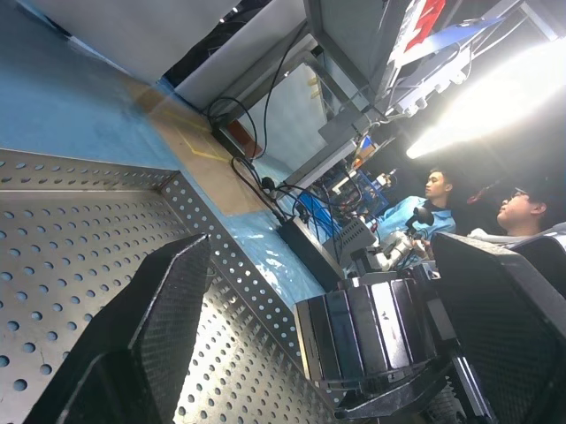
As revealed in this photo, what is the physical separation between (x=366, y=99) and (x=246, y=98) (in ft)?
1.218

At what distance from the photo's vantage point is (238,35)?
2.828ft

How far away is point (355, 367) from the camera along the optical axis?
0.129 metres

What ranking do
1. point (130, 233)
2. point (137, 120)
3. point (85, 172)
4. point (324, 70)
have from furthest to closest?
point (324, 70)
point (137, 120)
point (130, 233)
point (85, 172)

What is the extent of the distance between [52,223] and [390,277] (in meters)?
0.235

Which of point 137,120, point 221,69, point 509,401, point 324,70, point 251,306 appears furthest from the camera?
point 324,70

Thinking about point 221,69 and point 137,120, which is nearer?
point 137,120

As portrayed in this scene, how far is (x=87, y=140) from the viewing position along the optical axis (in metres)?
0.378

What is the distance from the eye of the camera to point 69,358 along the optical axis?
5.9cm

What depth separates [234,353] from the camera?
330 mm

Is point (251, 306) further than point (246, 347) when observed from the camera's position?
Yes

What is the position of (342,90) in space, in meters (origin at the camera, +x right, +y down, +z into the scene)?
(0.199, -0.393, 1.097)

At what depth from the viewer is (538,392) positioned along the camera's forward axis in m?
0.062

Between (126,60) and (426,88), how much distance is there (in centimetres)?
81.8

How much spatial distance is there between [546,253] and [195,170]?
567 millimetres

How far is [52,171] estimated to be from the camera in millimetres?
252

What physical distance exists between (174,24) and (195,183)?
0.331m

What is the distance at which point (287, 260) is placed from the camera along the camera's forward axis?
0.731 meters

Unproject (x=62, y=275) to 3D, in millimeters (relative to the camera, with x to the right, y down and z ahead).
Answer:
(-143, 41, 225)

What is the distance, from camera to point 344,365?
131 mm

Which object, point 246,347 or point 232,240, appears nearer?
point 246,347

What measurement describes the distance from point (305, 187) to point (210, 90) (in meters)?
0.386

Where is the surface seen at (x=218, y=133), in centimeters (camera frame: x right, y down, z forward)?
(-17.3, -22.6, 97.8)
